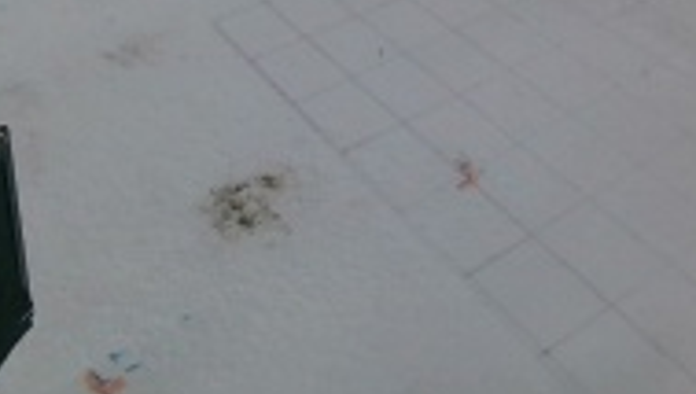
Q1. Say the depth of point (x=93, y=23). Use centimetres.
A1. approximately 24.8 centimetres

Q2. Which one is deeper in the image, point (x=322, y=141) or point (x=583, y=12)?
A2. point (x=583, y=12)

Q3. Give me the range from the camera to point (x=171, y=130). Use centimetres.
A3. approximately 21.5 centimetres

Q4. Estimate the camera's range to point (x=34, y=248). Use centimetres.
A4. approximately 18.7 centimetres

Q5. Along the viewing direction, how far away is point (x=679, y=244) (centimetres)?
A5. approximately 19.1 centimetres

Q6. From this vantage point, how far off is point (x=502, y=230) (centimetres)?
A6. approximately 19.3 centimetres

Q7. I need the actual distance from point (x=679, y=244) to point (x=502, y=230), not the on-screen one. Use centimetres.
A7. approximately 4.1 centimetres

